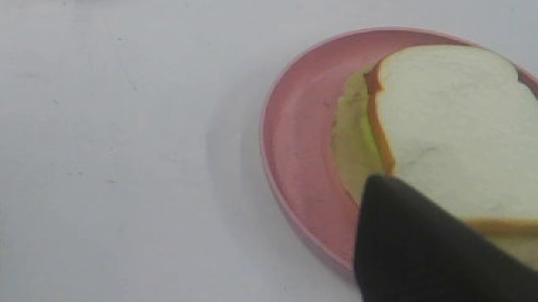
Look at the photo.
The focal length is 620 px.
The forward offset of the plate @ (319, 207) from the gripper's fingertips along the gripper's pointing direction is 0.237 m.
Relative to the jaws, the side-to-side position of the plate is 0.095 m right.
